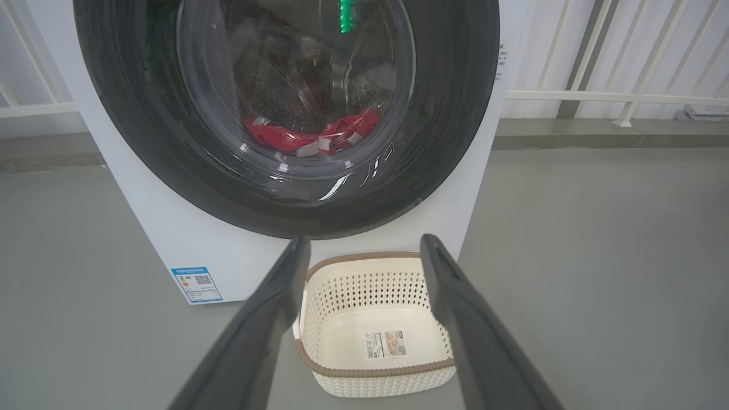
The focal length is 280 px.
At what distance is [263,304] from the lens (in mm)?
75

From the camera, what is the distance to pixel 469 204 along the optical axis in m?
0.539

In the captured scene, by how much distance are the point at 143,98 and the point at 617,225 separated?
4.211 feet

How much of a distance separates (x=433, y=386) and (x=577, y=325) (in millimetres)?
394

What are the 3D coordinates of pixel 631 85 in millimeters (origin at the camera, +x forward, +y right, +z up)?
(1410, 1420, 734)

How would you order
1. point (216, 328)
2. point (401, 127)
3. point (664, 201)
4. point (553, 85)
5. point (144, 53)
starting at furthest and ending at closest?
point (553, 85) → point (664, 201) → point (216, 328) → point (401, 127) → point (144, 53)

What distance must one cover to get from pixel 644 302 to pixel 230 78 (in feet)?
3.367

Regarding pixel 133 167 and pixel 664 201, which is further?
pixel 664 201

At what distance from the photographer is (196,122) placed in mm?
392

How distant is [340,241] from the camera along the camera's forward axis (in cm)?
55.5

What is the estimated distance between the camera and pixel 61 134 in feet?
3.628

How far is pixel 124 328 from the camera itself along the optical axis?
0.594 metres

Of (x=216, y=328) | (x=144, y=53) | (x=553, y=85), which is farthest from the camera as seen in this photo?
(x=553, y=85)

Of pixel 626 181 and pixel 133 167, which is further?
pixel 626 181

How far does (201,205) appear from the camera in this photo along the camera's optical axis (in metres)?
0.430

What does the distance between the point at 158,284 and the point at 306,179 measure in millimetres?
530

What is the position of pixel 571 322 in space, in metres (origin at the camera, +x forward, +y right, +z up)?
(0.624, 0.471, -0.232)

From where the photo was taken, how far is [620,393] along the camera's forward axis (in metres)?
0.500

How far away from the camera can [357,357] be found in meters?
0.557

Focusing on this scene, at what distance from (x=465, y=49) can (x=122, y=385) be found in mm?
802

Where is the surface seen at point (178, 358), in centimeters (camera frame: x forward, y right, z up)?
(54.9, -37.9, -27.8)

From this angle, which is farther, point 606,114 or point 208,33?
point 606,114

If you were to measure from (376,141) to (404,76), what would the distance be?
105mm
